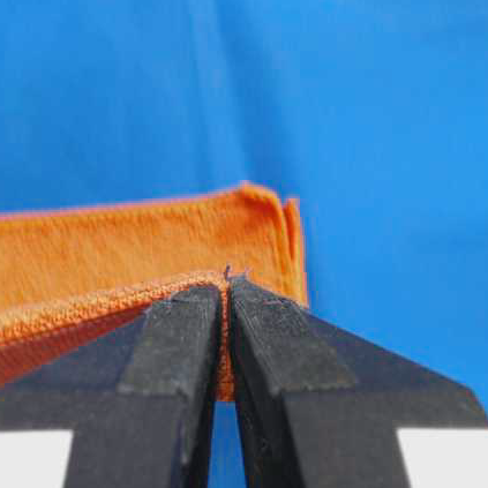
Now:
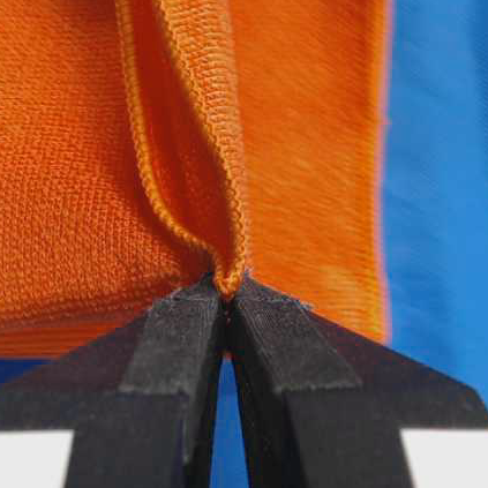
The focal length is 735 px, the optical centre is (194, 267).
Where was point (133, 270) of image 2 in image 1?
out of view
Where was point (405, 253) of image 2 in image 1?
out of view
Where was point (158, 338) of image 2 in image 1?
on the gripper
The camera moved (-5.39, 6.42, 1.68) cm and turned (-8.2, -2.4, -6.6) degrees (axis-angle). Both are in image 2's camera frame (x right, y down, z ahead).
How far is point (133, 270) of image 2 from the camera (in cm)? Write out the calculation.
In image 1: out of view, so can't triangulate
Depth ≈ 16.9 cm
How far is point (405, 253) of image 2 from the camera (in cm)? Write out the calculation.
In image 1: out of view, so can't triangulate
Depth ≈ 20.9 cm
